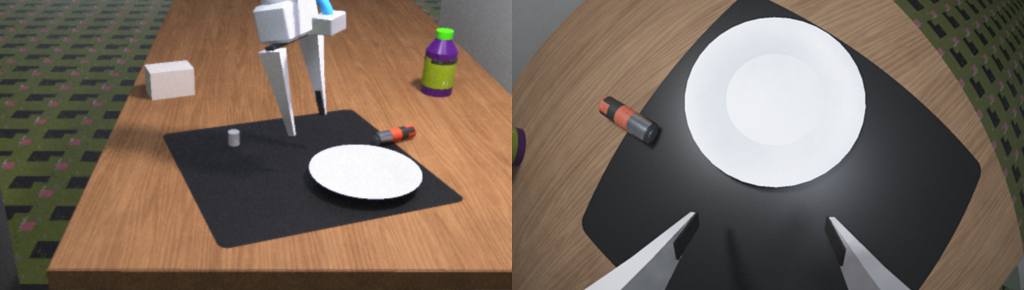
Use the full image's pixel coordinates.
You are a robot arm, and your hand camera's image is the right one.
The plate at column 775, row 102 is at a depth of 7.8 inches.
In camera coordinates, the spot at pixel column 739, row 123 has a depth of 7.7 inches.
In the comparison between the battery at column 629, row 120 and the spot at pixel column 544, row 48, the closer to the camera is the battery at column 629, row 120.
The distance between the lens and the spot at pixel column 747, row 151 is 7.4 inches.
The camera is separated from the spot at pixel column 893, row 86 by 7.9 inches.
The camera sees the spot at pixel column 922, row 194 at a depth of 7.3 inches.
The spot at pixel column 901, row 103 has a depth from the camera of 7.8 inches.
